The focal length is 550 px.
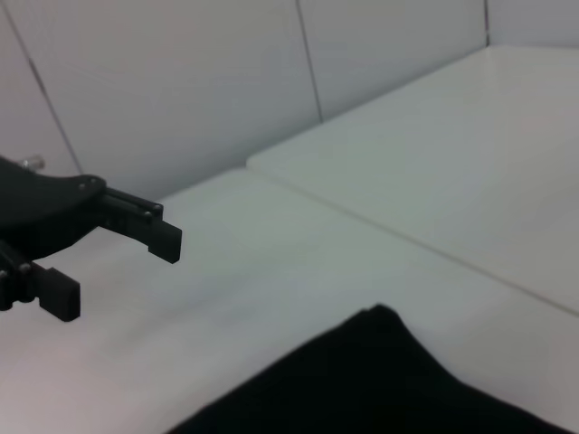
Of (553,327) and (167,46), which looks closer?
(553,327)

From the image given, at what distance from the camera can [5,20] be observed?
2.131ft

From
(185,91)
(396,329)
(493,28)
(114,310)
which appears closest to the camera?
(396,329)

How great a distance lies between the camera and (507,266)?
0.48 meters

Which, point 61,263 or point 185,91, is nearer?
point 61,263

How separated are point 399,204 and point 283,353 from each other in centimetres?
24.8

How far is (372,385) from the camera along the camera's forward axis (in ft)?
1.28

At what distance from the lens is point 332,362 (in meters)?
0.42

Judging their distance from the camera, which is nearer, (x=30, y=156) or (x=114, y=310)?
(x=114, y=310)

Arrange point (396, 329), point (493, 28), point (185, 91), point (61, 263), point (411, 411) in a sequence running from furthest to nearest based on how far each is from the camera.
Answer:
point (493, 28)
point (185, 91)
point (61, 263)
point (396, 329)
point (411, 411)

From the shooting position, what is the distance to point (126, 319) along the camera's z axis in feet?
1.76

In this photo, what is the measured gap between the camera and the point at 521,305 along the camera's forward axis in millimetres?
434

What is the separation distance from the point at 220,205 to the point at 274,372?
338 mm

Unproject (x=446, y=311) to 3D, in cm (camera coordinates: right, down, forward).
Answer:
(12.3, 7.6, 44.6)

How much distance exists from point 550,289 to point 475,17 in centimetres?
74.2

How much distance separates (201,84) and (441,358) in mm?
557

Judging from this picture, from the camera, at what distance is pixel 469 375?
38.4cm

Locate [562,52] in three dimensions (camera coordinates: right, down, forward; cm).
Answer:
(45.3, -28.1, 93.7)

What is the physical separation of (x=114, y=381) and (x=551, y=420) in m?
0.33

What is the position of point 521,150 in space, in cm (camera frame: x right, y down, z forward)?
(27.2, -8.2, 66.5)

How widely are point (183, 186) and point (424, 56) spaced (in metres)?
0.51

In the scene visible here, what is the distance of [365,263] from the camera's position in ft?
1.73

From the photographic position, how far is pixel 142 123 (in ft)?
2.56
